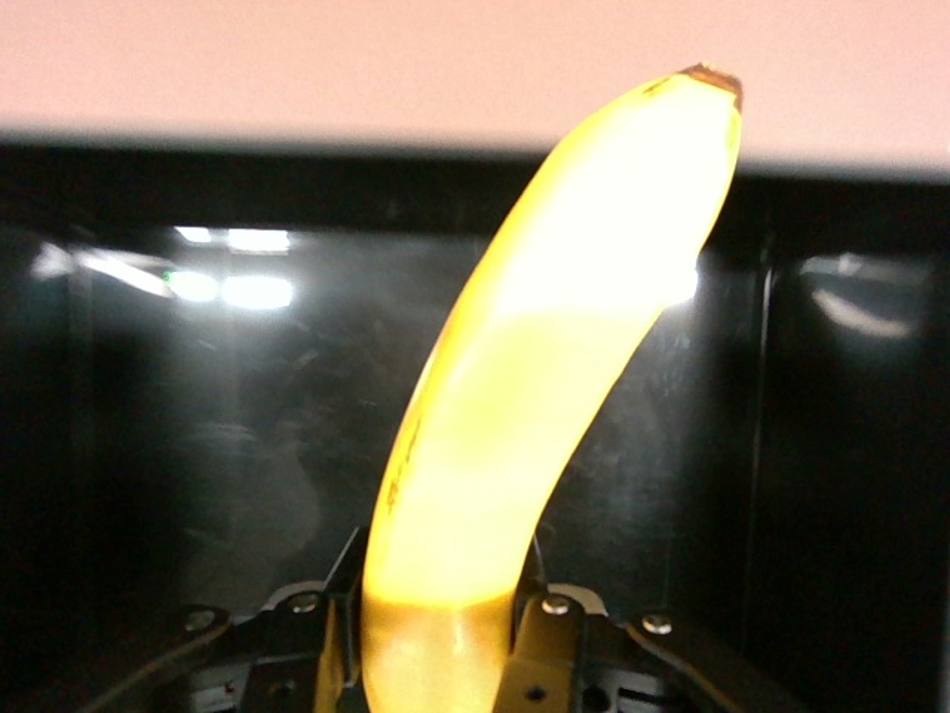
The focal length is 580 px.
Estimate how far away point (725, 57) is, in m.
0.238
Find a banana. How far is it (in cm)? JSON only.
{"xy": [566, 293], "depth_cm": 10.0}
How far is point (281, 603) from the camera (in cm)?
12.0
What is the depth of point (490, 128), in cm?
23.8
